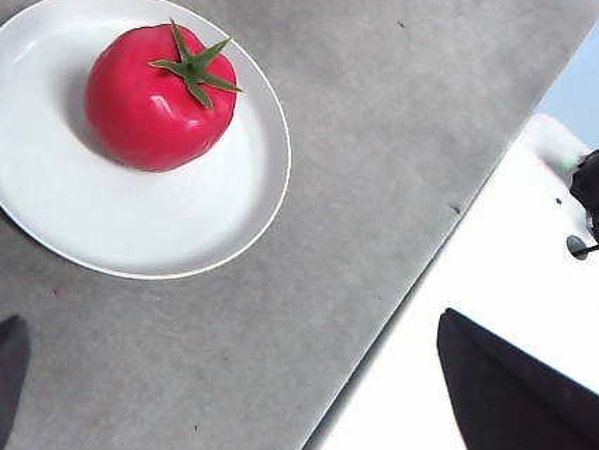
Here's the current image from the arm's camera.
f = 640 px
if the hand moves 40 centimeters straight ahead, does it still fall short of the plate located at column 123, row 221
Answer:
No
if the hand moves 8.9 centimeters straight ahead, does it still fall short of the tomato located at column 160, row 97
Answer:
Yes
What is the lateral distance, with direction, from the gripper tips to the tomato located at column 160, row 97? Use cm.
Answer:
Left 3.9 centimeters
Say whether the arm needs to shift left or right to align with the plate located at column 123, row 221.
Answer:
Left
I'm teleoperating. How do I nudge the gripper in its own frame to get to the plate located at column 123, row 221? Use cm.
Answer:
Left 6.3 centimeters, down 7.5 centimeters and forward 21.5 centimeters
